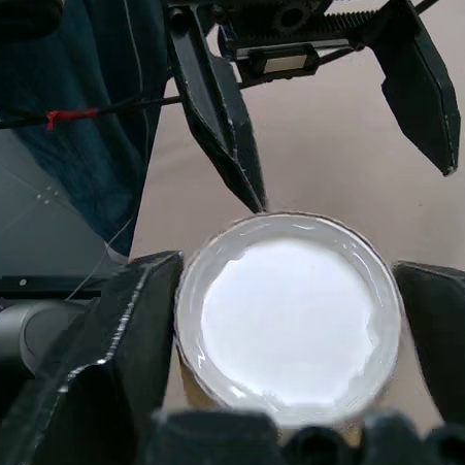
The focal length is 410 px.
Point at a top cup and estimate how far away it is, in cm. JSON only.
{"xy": [288, 313], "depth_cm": 9.2}
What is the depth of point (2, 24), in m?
0.233
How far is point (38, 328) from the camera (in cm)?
37.6
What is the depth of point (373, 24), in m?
0.163
